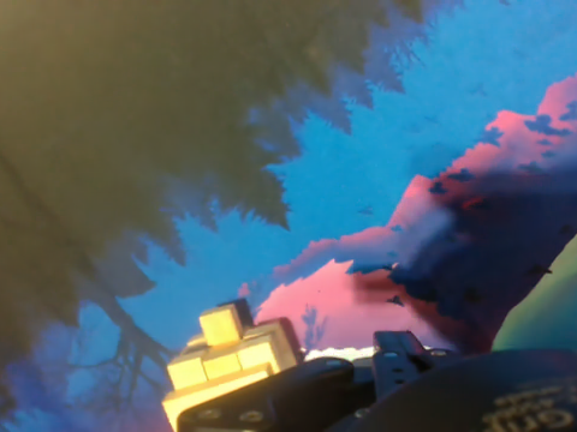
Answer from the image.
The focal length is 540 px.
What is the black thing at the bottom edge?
It looks like part of the robot's gripper.
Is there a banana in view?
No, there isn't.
Tell me the distance from the camera to the spot near [231, 358]. Roughly is fine.
373mm
Where along the depth axis is the spot at pixel [555, 109], counting from the camera? Roughly is fine.
391mm
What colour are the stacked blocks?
Yellow, or light wood.
